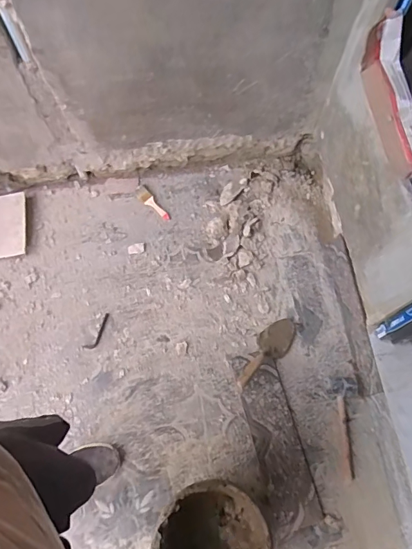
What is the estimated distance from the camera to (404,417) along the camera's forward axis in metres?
1.17

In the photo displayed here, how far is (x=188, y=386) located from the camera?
4.318 feet

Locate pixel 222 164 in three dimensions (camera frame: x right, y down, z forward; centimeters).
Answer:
(6.0, -40.4, 158.0)

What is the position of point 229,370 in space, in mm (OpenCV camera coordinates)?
(72, 296, 1329)

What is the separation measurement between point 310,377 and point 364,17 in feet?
3.24

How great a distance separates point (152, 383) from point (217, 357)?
214mm

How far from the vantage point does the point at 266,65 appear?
1.14m

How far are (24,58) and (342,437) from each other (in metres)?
1.31

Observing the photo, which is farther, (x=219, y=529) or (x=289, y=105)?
(x=289, y=105)

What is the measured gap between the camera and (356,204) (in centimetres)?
123.0

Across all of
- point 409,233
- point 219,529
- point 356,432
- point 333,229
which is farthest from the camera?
point 333,229

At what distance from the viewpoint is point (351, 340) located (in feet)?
4.50

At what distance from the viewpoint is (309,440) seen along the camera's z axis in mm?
1264

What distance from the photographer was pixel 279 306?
1.41 meters

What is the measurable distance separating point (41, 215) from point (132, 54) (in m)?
0.69

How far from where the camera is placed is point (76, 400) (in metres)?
1.29

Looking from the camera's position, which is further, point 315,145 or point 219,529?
point 315,145

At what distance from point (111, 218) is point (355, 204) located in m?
0.81

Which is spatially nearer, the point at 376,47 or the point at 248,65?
the point at 376,47

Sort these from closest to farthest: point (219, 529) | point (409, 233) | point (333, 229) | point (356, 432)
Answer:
point (409, 233) → point (219, 529) → point (356, 432) → point (333, 229)

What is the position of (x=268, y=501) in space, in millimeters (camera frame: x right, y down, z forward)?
(175, 634, 1208)

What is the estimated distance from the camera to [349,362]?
4.421 feet

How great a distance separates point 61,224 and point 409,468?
128.8 cm
